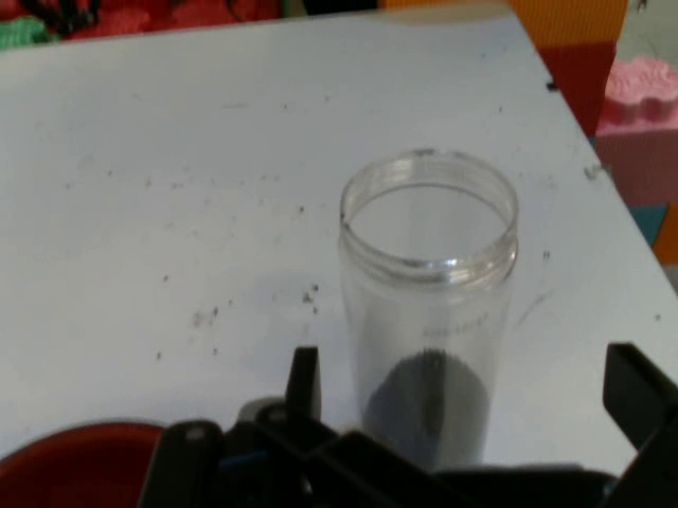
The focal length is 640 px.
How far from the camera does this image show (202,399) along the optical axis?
15.15 inches

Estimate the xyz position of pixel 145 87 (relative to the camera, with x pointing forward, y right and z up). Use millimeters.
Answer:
(648, -193, 170)

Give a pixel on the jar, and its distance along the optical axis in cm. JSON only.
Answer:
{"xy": [430, 316], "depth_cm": 21.8}

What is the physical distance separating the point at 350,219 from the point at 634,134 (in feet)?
2.804

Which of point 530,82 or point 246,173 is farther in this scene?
point 530,82

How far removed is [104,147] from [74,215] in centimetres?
9.1

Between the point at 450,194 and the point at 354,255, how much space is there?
0.166ft

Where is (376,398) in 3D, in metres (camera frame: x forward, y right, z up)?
(0.269, 0.016, -0.060)

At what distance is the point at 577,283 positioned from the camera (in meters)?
0.425

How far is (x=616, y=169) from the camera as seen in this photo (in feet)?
3.282

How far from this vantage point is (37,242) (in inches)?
19.42

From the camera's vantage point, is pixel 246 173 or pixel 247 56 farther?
pixel 247 56

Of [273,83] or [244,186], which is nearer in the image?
[244,186]

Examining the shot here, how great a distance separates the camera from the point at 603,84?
2.924 ft

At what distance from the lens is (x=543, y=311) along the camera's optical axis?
1.346ft

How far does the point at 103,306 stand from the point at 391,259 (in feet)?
0.982

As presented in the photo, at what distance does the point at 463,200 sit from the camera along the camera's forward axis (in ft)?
0.792

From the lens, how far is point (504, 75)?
614 millimetres
